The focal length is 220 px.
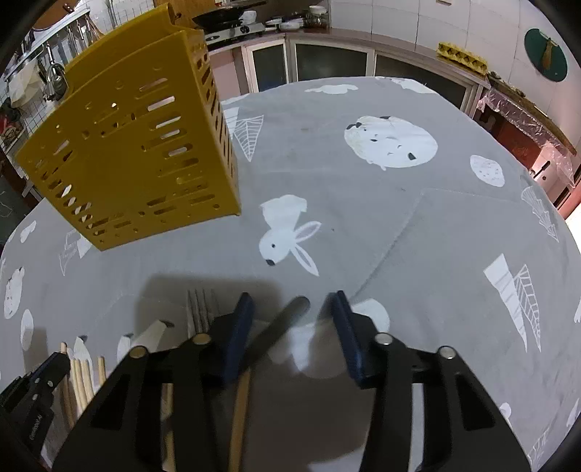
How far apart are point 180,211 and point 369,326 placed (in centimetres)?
14.3

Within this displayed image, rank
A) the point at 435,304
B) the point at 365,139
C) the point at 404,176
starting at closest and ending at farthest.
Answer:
the point at 435,304
the point at 404,176
the point at 365,139

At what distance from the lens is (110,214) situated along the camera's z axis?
0.129 metres

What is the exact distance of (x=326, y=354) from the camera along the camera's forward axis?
109mm

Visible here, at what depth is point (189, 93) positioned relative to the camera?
0.280ft

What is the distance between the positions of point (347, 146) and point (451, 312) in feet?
0.546

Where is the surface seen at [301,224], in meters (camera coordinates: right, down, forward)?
(0.007, -0.010, 0.153)

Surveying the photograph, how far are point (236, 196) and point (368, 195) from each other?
0.327 ft

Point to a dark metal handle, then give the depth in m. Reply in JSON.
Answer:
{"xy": [281, 328], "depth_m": 0.117}

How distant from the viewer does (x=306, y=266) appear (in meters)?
0.137

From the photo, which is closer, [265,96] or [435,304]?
[435,304]

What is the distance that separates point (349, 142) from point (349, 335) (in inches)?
7.04

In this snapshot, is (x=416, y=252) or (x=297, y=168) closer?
(x=416, y=252)

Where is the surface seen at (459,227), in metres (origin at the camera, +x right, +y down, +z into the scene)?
(0.135, -0.009, 0.142)

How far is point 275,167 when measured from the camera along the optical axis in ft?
0.610

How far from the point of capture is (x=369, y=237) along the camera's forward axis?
0.472ft

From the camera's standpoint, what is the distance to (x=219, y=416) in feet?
0.295

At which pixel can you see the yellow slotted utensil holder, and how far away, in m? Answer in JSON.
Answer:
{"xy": [138, 155], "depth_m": 0.103}

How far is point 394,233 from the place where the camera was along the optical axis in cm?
14.4
